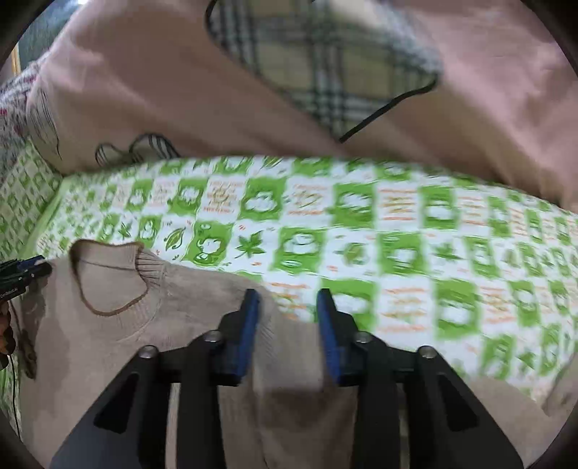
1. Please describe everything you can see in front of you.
A plain grey-brown piece of fabric lies rumpled in the foreground, in front of my two dark gripper fingers. Behind it is a white cloth printed with green squares and leaf shapes, and at the back is a puffy pinkish fabric item with a plaid section and dark plant-like drawings.
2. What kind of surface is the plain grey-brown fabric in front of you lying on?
It is lying on a white cloth with a printed pattern of green squares and leaves.
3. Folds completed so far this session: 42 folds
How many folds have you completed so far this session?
I have completed 42 folds so far this session.
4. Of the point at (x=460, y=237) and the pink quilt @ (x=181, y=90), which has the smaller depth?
point at (x=460, y=237)
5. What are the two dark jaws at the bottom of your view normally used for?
They are used for gripping and holding objects.
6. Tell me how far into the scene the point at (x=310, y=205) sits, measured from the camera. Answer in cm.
16.0
